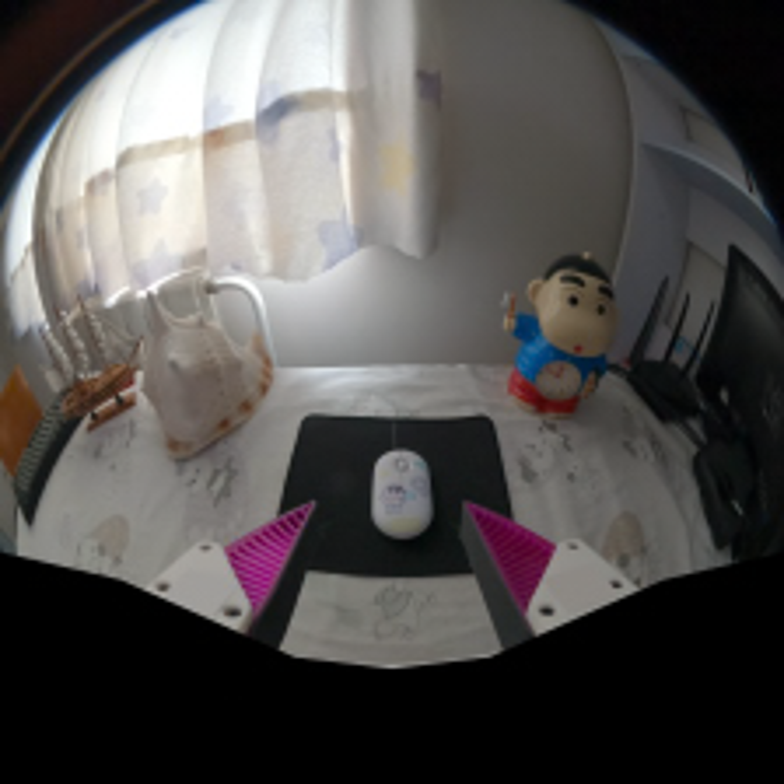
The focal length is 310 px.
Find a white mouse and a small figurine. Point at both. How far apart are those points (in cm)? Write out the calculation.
White mouse: pixel (400, 481), depth ≈ 30.0 cm
Small figurine: pixel (558, 362), depth ≈ 35.1 cm
Difference across the image ≈ 24.1 cm
Depth difference = 35.1 − 30.0 = 5.1 cm
Total distance = √(difference across the image² + depth difference²) = √(24.1² + 5.1²) = 24.6 cm
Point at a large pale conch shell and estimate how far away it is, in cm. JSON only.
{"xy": [201, 386], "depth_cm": 30.9}
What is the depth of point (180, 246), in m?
0.504
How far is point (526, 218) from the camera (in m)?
0.508
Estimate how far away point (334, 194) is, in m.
0.409
